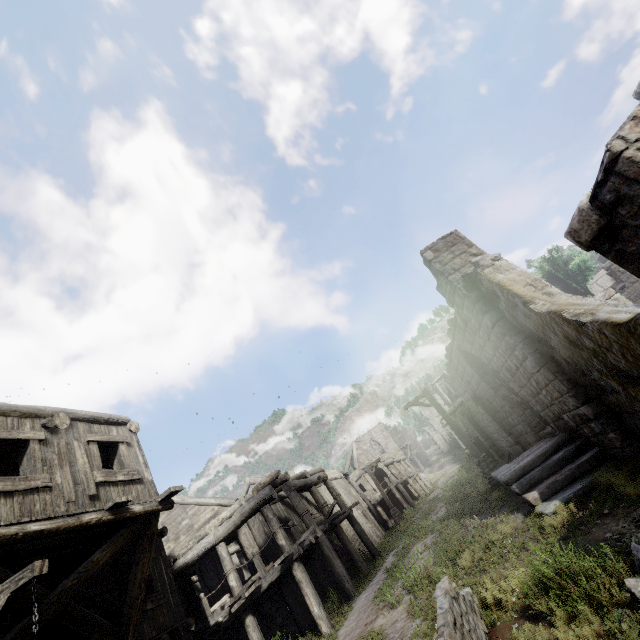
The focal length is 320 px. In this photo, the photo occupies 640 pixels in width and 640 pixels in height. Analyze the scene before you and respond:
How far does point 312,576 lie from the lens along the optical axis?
14.7 meters

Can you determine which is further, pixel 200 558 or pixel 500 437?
pixel 500 437

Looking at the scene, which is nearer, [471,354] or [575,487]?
[575,487]

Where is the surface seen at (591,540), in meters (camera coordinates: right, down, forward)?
(4.73, 3.84, 5.57)

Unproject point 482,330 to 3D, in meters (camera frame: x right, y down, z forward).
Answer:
(4.69, 0.30, 9.24)

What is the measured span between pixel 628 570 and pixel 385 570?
32.5 ft

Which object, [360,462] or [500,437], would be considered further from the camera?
[360,462]

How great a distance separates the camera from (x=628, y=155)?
3.15m

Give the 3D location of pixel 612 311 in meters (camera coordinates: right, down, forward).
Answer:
(5.00, -0.15, 5.46)

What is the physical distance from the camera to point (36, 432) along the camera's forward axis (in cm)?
768

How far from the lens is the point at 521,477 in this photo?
939 cm

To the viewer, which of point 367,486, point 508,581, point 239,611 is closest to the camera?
point 508,581

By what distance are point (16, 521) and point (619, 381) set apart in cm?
1172

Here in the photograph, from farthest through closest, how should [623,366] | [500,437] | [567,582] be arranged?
[500,437] → [623,366] → [567,582]

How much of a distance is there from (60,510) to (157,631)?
5443 millimetres

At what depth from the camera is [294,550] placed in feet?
36.9

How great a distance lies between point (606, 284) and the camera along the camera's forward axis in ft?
154

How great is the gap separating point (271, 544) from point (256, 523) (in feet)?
3.53

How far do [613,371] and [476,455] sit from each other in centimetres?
911

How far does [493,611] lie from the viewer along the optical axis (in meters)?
5.61

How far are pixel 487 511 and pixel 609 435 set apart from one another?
5777mm

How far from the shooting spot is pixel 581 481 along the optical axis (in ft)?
24.8

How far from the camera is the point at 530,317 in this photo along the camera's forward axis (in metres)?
7.20
